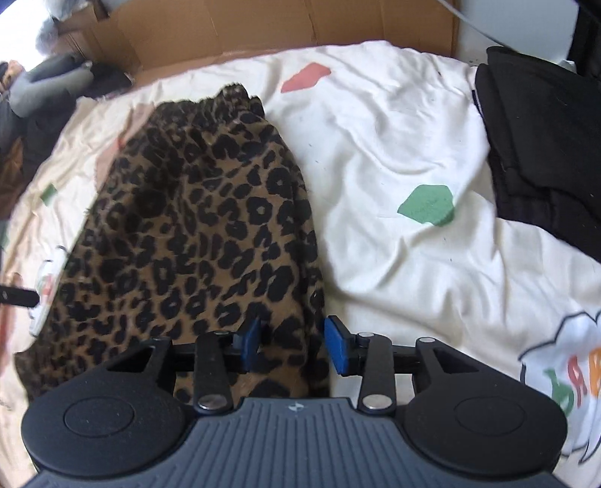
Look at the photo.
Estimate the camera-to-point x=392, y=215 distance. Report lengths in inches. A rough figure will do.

around 8 inches

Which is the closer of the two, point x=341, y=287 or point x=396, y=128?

point x=341, y=287

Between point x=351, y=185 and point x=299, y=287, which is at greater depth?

point x=351, y=185

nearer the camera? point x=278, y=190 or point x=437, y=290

point x=437, y=290

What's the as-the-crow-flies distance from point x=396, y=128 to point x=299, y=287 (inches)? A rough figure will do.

around 7 inches

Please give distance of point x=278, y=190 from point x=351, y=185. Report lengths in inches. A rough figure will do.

around 3 inches

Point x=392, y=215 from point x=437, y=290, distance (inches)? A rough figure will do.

around 3 inches

